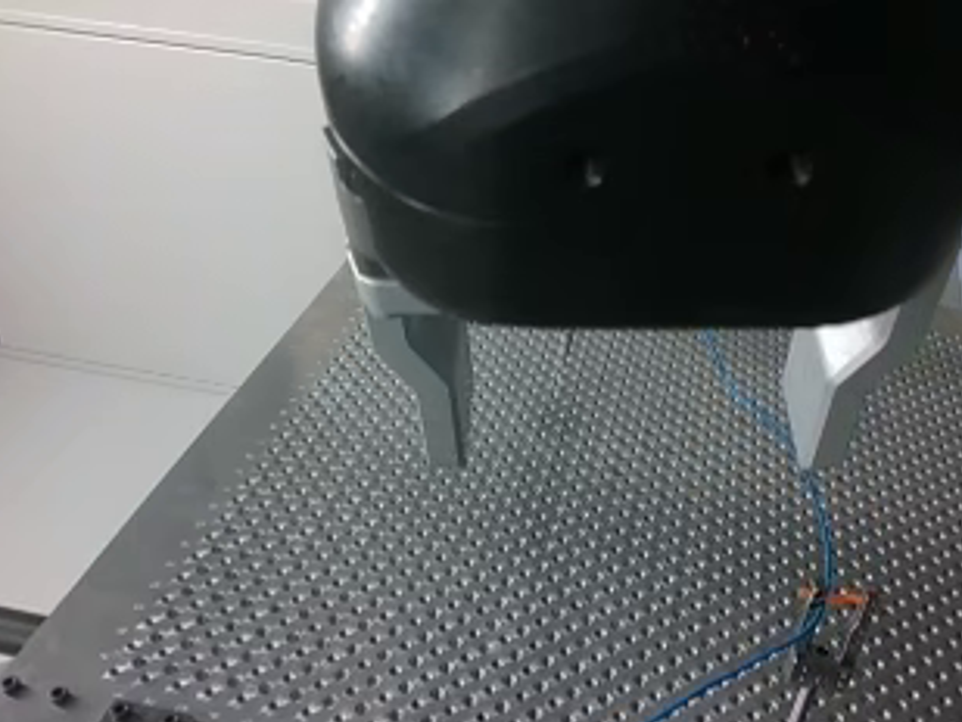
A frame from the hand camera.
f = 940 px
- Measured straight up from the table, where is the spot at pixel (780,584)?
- 0.0 cm.
